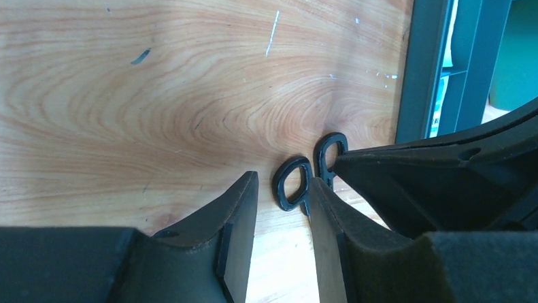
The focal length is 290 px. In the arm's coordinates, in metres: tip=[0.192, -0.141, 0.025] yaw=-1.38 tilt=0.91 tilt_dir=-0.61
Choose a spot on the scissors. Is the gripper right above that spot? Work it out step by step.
Scissors: at (298, 161)
Where the gripper would land: (258, 167)
Offset right in the picture ≈ 0.029 m
Offset up in the picture ≈ -0.003 m
Picture right, in the arm's axes = (cos(yaw), sin(yaw)) = (cos(-1.38), sin(-1.38)) = (0.190, -0.982)
Picture up, in the arm's axes = (-sin(yaw), cos(yaw)) = (0.982, 0.190)
Move = offset right · picture right + offset up · picture up = 0.029 · (0.190, -0.982) + (-0.003) · (0.982, 0.190) = (0.003, -0.029) m
Goal = tip + move = (0.192, -0.141) + (0.003, -0.029) = (0.195, -0.170) m
Length of the move = √(0.003² + (-0.029)²) = 0.029 m
Lined up (within 0.02 m)? 0.029 ≥ 0.02, so no
